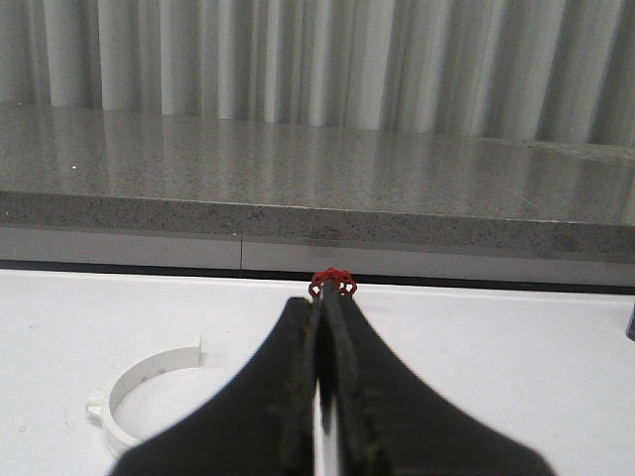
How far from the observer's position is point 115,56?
1094 mm

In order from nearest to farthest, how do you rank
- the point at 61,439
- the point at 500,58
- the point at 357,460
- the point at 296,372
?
the point at 357,460 → the point at 296,372 → the point at 61,439 → the point at 500,58

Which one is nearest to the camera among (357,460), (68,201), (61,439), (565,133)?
(357,460)

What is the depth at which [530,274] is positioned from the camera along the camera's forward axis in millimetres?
609

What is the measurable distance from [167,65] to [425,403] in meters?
1.107

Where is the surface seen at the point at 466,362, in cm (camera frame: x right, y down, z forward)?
(14.0, 13.8, 46.0)

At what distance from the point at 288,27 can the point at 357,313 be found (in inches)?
41.20

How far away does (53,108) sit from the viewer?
109.2 cm

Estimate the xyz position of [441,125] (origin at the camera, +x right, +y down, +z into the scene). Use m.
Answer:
(0.292, -0.216, 1.162)

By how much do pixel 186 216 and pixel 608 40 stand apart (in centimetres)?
103.8

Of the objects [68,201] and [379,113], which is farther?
[379,113]

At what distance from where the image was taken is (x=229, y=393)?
7.6 cm

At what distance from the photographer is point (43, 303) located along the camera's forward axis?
1.668 ft

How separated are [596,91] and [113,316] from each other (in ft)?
3.706

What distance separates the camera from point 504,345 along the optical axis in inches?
19.30

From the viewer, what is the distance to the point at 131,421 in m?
0.366

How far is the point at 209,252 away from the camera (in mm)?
584

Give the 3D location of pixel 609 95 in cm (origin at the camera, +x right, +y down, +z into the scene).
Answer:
(68.7, -28.4, 115.7)

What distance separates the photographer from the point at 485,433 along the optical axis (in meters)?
0.066

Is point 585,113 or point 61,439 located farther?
point 585,113

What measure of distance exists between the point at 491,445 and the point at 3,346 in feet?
1.608

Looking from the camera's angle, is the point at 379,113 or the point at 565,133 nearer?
the point at 379,113

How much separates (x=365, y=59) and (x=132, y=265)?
0.736 meters
